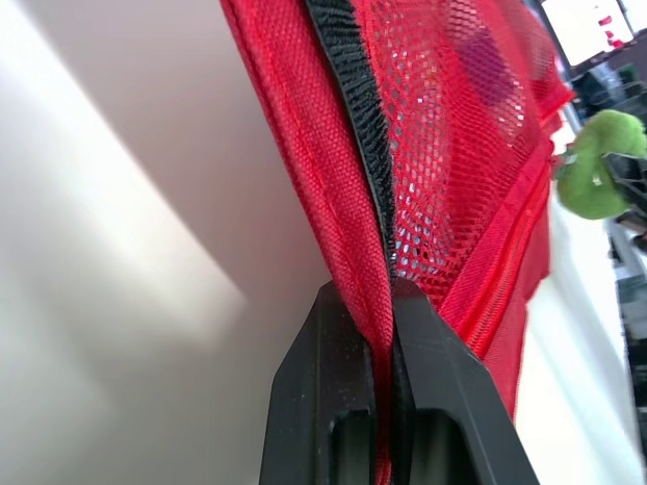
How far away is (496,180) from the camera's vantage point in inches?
6.21

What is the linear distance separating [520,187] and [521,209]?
0.01 metres

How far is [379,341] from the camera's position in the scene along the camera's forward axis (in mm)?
64

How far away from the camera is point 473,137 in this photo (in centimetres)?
15.3

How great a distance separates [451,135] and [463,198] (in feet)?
0.08

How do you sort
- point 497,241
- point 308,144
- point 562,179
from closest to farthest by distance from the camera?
1. point 308,144
2. point 497,241
3. point 562,179

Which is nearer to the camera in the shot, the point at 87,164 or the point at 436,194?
the point at 87,164

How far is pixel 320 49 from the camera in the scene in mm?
66

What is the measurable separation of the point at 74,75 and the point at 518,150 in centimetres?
17.6

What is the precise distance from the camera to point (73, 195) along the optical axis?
7.4cm

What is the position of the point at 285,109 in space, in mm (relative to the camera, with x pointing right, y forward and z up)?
(-6, 63, 20)

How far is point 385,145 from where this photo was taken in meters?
0.08

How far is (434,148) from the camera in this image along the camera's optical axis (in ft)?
0.42

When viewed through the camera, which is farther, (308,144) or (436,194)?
(436,194)

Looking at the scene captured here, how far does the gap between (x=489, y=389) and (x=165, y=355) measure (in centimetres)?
5.6

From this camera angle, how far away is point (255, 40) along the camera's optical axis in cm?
6.1

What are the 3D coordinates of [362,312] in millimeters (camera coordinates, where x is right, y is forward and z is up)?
(6, 65, -11)

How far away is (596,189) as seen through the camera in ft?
1.02

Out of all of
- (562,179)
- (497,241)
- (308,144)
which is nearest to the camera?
(308,144)

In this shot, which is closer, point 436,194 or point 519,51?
point 436,194

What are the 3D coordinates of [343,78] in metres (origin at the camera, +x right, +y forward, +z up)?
(0.003, 0.068, 0.027)

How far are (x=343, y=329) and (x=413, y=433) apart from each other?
18mm
